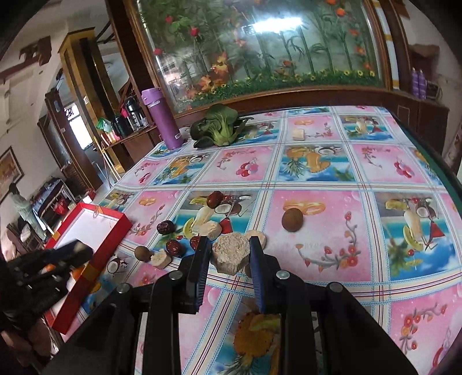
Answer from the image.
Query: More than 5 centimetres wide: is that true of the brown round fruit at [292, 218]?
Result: nope
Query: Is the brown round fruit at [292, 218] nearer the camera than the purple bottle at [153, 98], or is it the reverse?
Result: brown round fruit
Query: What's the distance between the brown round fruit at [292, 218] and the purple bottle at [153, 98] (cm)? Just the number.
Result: 51.1
